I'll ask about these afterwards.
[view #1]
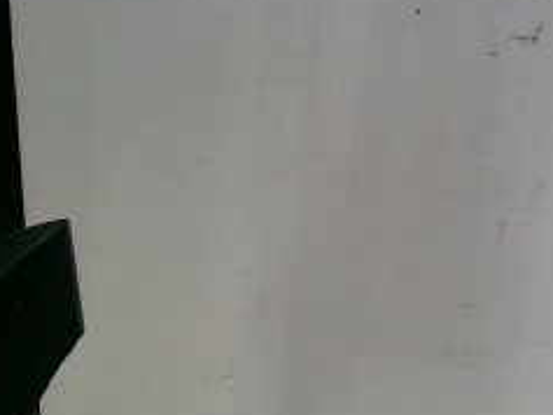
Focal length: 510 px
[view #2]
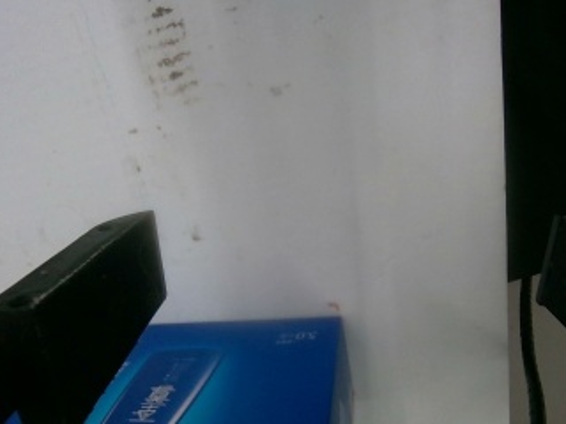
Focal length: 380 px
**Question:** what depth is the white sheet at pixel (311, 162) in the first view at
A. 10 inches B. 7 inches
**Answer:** A

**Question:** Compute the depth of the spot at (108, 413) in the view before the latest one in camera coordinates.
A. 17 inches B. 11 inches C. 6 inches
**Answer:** B

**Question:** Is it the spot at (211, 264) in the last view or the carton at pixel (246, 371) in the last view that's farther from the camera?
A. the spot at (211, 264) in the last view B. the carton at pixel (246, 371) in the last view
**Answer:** A

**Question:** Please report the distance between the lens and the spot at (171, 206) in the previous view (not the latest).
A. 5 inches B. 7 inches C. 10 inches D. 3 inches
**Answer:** C

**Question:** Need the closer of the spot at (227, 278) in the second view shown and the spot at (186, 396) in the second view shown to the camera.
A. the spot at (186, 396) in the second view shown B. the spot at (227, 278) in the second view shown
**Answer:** A

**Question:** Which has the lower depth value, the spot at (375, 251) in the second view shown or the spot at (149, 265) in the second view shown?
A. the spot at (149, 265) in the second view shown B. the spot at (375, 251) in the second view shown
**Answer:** A

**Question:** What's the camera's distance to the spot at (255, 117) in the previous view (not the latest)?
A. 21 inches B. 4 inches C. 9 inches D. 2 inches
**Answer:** C

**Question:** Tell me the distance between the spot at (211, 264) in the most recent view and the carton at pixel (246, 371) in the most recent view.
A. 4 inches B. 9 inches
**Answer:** A

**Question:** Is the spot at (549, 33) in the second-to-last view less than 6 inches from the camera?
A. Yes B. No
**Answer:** B

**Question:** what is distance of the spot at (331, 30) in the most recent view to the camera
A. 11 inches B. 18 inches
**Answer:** A

